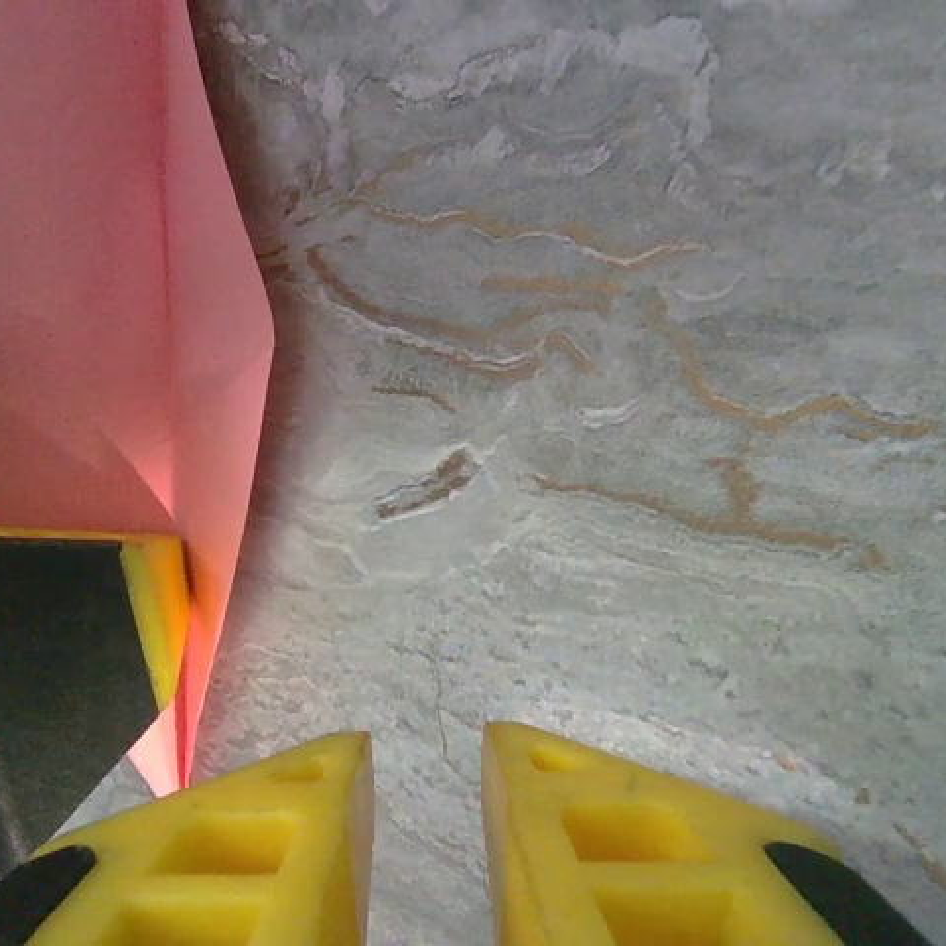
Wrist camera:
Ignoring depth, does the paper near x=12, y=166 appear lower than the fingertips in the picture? No.
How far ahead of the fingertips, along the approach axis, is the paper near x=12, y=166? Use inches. About 3.9 inches along the axis.
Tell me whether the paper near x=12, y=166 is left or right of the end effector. Left, I think.
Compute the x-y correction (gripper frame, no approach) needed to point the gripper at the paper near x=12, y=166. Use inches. Move the gripper 3.3 inches to the left and 2.4 inches up.
